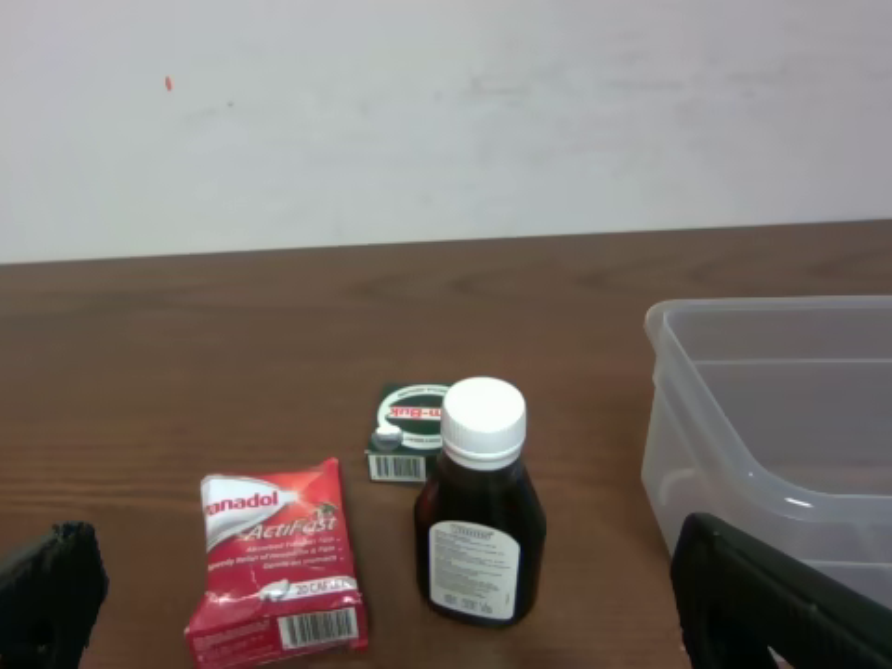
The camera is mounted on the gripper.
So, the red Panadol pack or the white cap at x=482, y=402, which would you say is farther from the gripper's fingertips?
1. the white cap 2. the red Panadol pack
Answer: 2
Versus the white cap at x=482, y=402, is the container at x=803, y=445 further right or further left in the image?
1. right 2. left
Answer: 1
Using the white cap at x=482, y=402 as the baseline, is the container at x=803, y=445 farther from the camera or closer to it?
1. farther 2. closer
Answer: 1
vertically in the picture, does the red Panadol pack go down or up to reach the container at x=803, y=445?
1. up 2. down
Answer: 1
